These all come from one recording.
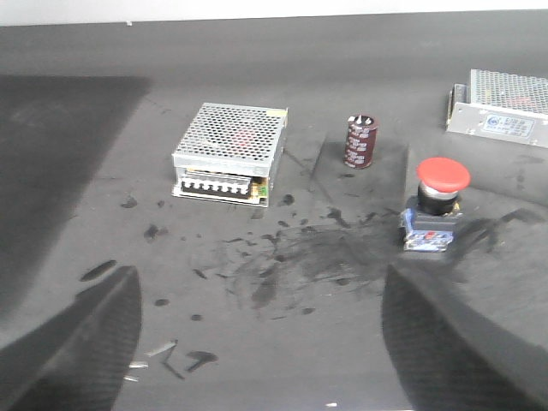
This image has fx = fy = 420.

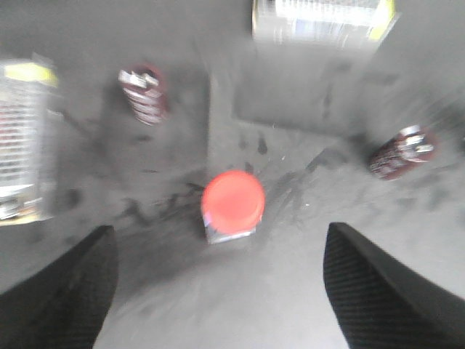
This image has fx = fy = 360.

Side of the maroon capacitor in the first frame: right.
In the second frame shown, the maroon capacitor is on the right.
